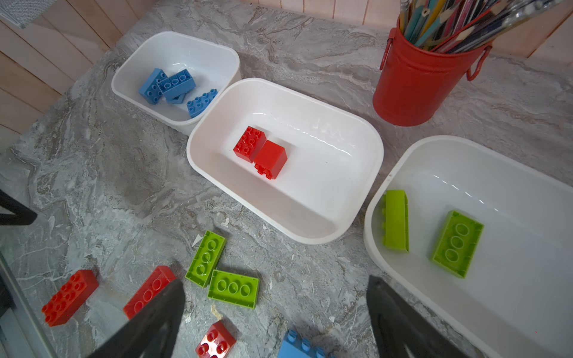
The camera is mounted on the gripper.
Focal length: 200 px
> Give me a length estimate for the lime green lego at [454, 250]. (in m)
0.064 metres
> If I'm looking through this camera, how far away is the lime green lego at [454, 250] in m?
0.230 metres
